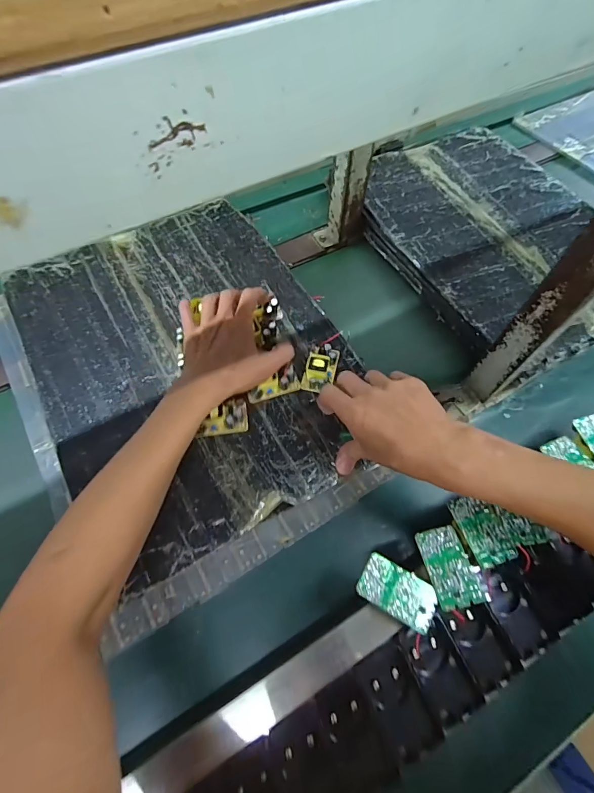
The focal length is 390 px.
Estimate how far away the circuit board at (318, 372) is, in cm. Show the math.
Opposite edges: (327, 344), (315, 393)
Actual size: about 6.2 cm
Size in pixels = sqrt((327 - 315)^2 + (393 - 344)^2) = 50 px
Depth = focal length * actual size / size in pixels = 390 * 6.2 / 50 = 48.4 cm
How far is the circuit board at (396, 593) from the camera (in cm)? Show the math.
Opposite edges: (362, 571), (434, 614)
Actual size: about 7.3 cm
Size in pixels = sqrt((434 - 362)^2 + (614 - 571)^2) = 84 px
Depth = focal length * actual size / size in pixels = 390 * 7.3 / 84 = 33.9 cm
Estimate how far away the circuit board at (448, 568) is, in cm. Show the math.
Opposite edges: (437, 528), (467, 608)
Actual size: about 7.6 cm
Size in pixels = sqrt((467 - 437)^2 + (608 - 528)^2) = 85 px
Depth = focal length * actual size / size in pixels = 390 * 7.6 / 85 = 34.9 cm
